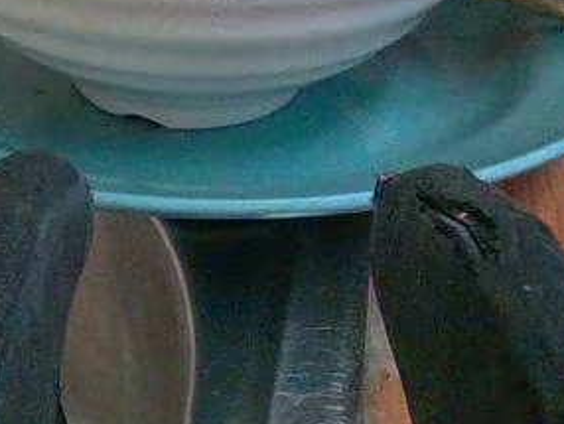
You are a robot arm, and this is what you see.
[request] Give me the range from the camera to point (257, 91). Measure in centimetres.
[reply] Approximately 18.7 centimeters
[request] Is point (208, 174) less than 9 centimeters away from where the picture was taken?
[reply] No
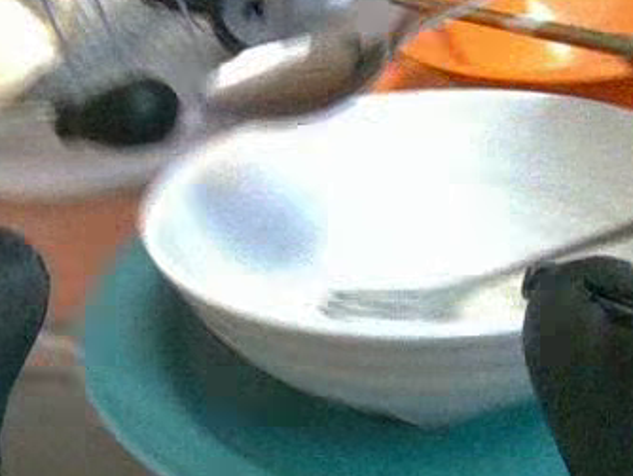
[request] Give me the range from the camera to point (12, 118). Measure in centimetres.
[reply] Approximately 51.3 centimeters
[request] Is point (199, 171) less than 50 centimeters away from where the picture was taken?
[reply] Yes
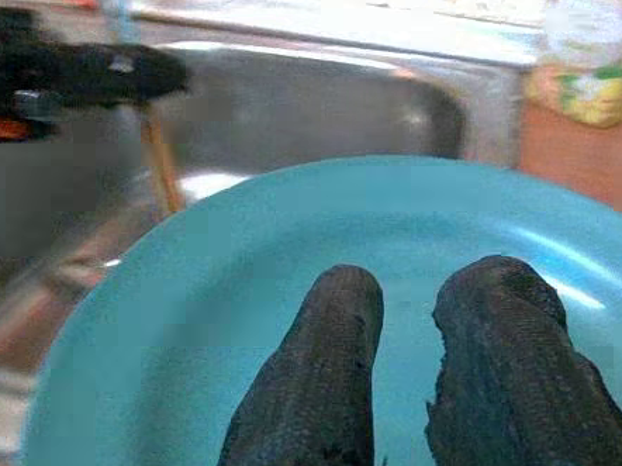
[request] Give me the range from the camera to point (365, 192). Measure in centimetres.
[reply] Approximately 23.7 centimeters
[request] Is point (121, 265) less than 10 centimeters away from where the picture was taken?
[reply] No
